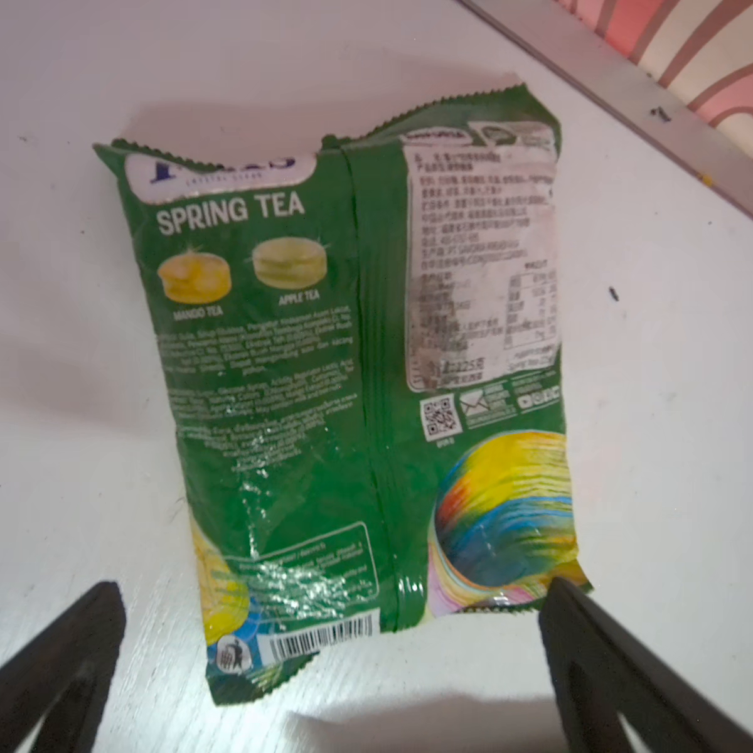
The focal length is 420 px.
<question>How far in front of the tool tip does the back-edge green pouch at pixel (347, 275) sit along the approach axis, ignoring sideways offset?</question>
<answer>About 4.4 cm along the axis.</answer>
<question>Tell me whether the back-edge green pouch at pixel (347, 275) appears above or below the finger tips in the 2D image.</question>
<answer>The back-edge green pouch at pixel (347, 275) appears above the finger tips in the 2D image.</answer>
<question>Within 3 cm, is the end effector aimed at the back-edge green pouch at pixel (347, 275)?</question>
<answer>nope</answer>
